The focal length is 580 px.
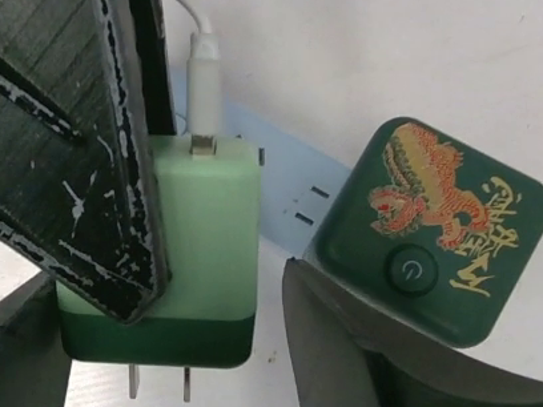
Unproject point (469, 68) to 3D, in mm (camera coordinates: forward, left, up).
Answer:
(277, -89, 63)

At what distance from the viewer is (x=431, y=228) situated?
0.579 ft

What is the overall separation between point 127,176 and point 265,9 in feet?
0.71

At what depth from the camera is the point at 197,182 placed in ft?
0.33

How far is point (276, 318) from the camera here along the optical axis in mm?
254

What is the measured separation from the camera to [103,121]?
0.08 m

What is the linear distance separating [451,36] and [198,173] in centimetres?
21.6

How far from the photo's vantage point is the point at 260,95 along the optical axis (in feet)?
0.89

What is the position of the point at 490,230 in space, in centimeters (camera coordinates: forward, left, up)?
(17.7, -6.3, -0.8)

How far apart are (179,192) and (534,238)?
121 mm

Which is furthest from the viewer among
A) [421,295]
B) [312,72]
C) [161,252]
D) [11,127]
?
[312,72]

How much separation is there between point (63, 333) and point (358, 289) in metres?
0.09

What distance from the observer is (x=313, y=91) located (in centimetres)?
27.3

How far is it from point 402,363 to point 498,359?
7.55 inches

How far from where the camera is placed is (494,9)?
282mm

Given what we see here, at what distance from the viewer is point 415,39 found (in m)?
0.28

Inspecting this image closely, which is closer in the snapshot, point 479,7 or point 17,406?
point 17,406

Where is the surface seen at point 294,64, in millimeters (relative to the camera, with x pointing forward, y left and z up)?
(275, -10, 67)

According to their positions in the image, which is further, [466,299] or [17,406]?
[466,299]

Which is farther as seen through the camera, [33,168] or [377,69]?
[377,69]

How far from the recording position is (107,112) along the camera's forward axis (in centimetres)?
7.9

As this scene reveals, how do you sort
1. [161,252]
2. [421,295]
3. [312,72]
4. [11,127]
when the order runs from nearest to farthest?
1. [11,127]
2. [161,252]
3. [421,295]
4. [312,72]

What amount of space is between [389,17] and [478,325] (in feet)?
0.54
